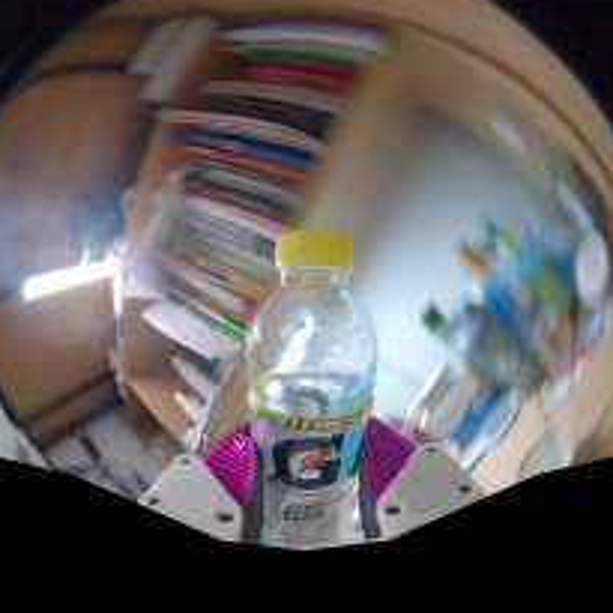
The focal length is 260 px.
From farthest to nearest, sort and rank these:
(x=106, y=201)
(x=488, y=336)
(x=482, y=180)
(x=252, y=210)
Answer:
(x=482, y=180)
(x=106, y=201)
(x=252, y=210)
(x=488, y=336)

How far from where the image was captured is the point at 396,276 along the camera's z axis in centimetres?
64.8

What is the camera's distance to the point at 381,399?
2.439 feet

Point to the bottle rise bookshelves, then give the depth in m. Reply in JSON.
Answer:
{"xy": [225, 174], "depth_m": 0.382}

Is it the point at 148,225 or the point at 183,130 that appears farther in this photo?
the point at 148,225

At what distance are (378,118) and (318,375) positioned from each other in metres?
0.354

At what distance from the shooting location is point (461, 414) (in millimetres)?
402

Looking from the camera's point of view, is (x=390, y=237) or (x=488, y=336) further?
(x=390, y=237)

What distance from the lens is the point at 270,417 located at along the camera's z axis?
94 mm

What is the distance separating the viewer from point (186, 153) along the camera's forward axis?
17.04 inches

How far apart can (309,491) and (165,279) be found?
0.524m

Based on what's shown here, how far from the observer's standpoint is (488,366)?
12.65 inches

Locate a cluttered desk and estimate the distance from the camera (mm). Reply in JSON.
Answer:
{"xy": [509, 324], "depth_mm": 317}

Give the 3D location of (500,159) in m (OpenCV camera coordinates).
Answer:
(0.500, -0.383, 0.439)

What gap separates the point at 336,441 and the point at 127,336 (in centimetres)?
72.1

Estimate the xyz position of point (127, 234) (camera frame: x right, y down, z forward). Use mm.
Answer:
(-383, -156, 445)

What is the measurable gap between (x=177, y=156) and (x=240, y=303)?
34.2 centimetres

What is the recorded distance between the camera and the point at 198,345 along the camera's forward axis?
0.475m

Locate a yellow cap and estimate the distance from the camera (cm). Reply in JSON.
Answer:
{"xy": [315, 249], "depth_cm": 9.8}

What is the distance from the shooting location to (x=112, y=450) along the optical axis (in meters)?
0.726

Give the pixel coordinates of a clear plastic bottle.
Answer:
[312, 384]
